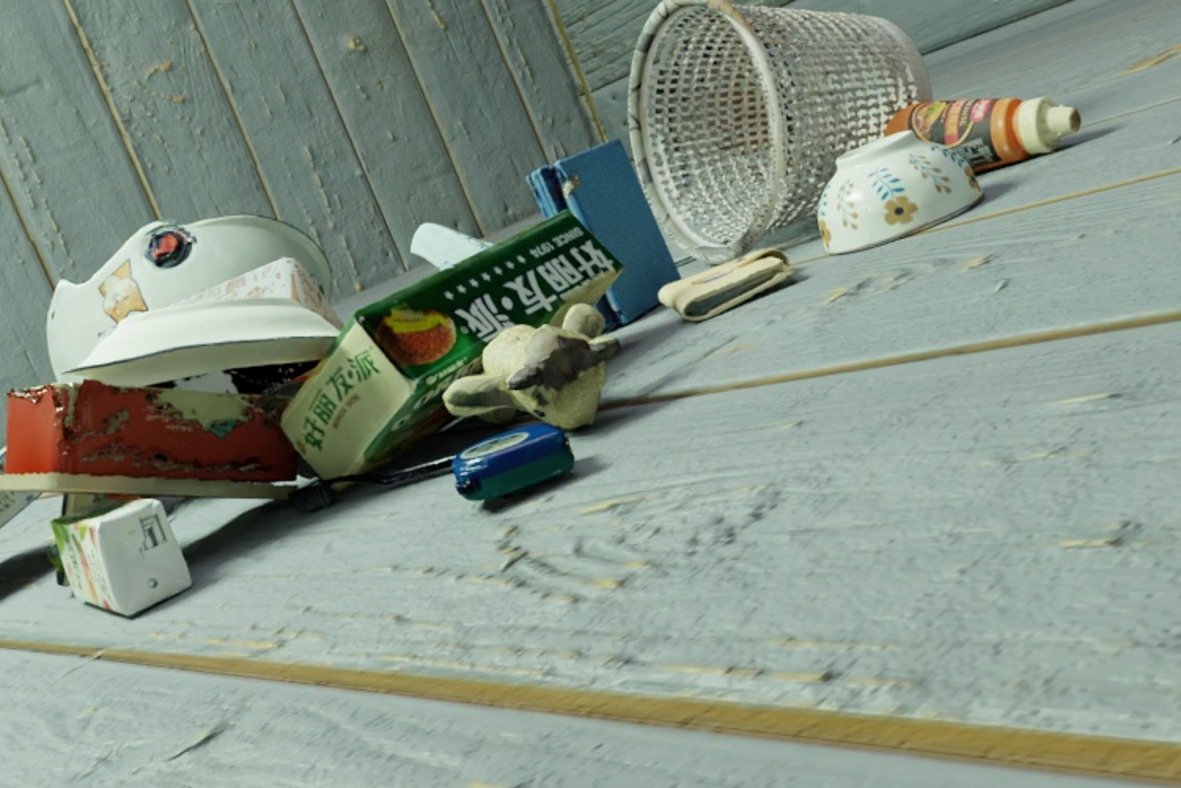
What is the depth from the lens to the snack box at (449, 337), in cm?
92.7
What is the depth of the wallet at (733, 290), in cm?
100.8
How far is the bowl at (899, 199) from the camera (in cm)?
100.7
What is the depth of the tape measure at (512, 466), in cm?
68.6
